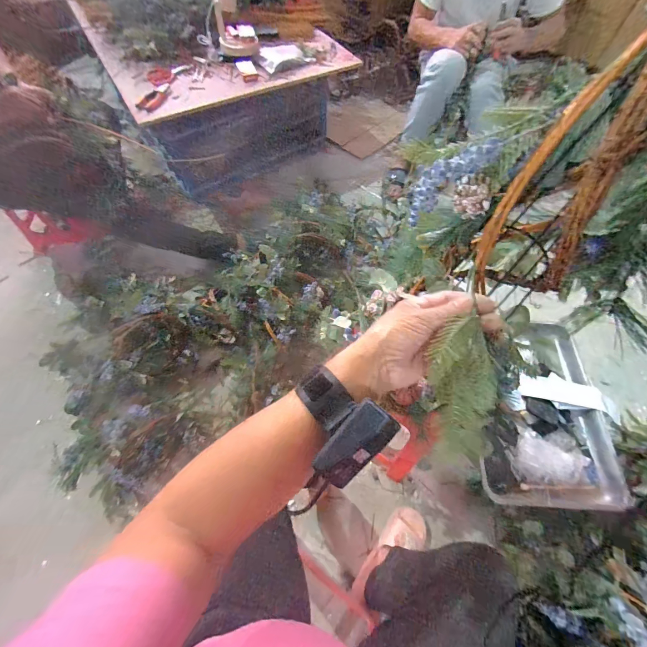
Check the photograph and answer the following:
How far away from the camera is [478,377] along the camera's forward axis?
253 millimetres

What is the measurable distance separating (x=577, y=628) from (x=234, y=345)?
105.1 centimetres

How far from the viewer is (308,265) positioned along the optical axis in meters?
1.282

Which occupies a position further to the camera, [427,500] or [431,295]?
[427,500]

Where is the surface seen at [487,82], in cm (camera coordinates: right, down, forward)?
(64.7, -94.9, 123.2)

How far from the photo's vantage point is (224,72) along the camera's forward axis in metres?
1.244

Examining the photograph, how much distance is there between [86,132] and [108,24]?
0.703 meters

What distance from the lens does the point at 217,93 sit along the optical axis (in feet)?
3.942

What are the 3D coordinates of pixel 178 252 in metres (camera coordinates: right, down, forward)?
(-0.687, -0.338, 1.479)

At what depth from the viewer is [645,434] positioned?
37.29 inches

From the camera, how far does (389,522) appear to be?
86.3 centimetres

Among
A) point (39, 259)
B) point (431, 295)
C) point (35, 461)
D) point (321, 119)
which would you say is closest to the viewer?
point (431, 295)

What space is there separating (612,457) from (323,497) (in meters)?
0.764

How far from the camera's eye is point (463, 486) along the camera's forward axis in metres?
0.917

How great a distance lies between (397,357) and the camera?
274 millimetres

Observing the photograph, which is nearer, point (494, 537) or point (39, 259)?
point (494, 537)

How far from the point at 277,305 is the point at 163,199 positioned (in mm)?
842

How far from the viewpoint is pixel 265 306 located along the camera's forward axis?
909 millimetres

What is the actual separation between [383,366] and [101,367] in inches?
33.94

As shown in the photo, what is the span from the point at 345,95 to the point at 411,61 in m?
0.452

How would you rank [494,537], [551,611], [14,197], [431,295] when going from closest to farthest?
[431,295]
[551,611]
[494,537]
[14,197]

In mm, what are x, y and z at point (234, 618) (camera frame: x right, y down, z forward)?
(-116, 384, 408)

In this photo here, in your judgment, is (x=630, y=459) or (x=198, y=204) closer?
(x=630, y=459)
